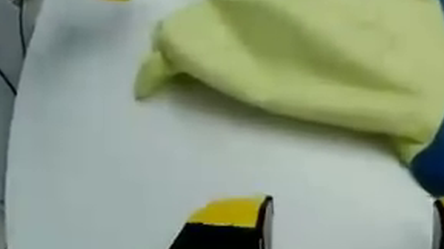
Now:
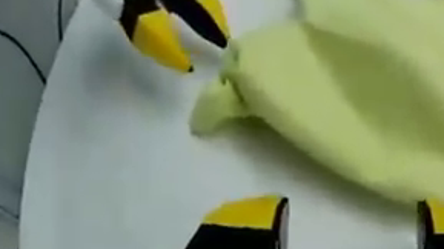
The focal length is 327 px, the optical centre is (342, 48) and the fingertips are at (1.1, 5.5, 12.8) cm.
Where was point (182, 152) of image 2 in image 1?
[129, 112]
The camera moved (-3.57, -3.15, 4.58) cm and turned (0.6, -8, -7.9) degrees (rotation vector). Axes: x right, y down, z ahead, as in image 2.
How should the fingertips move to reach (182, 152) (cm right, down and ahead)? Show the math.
Same point in image 1: (129, 112)
Lens distortion: too large to triangulate
Estimated depth: about 16.1 cm
Right of the camera: about -9.0 cm
Down from the camera: about 5.9 cm
From the fingertips = (right, down, depth) - fingertips = (-9.0, 5.9, 16.1) - (1.1, 5.5, 12.8) = (-10.1, 0.4, 3.3) cm
Between the fingers? no
